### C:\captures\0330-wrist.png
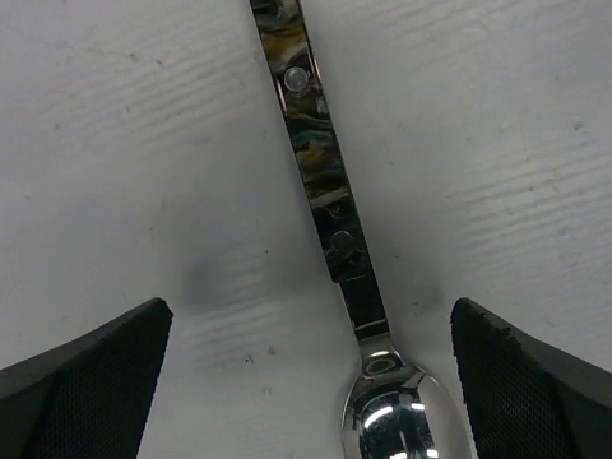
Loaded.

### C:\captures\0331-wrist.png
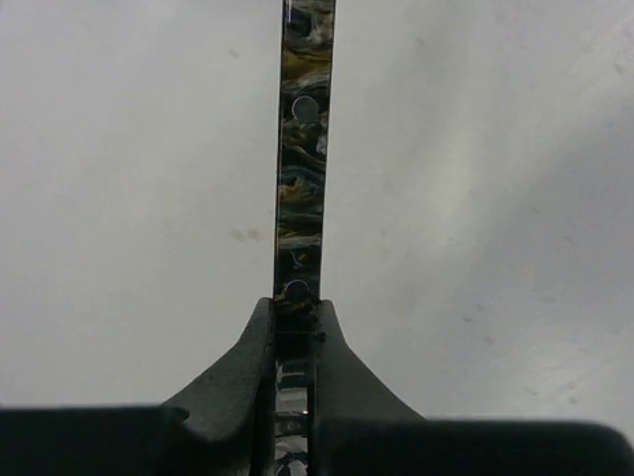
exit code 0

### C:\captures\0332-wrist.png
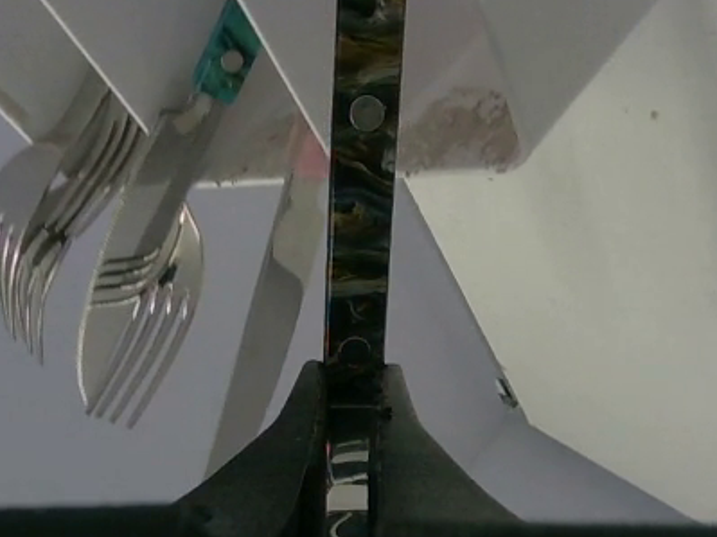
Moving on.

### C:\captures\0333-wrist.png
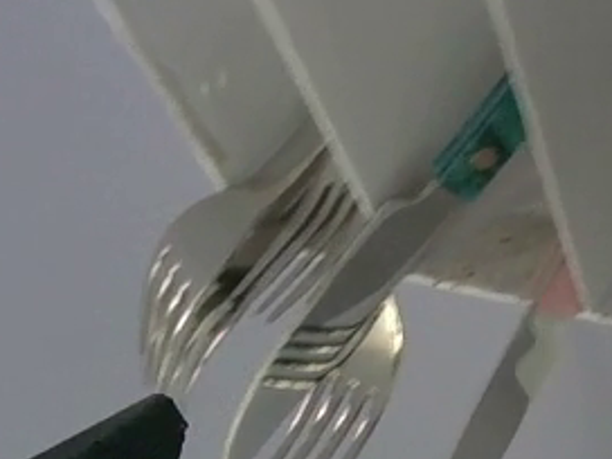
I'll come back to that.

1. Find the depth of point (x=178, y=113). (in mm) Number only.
236
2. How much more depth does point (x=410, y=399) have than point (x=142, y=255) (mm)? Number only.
93
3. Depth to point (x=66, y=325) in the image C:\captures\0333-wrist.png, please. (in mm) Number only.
345
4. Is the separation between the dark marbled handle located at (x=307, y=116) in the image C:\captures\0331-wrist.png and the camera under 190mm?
Yes
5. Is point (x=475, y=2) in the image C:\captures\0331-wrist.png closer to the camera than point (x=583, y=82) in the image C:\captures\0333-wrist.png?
No
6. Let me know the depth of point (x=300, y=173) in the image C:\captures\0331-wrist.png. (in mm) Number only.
112
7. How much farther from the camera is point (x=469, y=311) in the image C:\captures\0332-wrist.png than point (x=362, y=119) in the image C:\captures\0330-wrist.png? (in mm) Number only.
390
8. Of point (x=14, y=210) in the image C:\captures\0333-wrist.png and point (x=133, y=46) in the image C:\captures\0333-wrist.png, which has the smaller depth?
point (x=133, y=46) in the image C:\captures\0333-wrist.png
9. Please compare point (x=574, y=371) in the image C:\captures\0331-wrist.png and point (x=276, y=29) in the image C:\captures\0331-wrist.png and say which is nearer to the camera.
point (x=574, y=371) in the image C:\captures\0331-wrist.png
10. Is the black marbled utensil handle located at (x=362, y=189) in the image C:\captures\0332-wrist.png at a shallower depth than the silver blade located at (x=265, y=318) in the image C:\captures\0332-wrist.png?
Yes
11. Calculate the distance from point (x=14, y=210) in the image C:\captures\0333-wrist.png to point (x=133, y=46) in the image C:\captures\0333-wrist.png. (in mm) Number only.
117
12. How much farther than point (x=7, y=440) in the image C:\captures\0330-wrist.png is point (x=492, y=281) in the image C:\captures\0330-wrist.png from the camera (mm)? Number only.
77
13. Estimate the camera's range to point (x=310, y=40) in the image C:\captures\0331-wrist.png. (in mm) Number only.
105
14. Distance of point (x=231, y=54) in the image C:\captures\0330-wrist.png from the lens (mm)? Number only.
141
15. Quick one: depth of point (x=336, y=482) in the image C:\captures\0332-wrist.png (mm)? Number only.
116
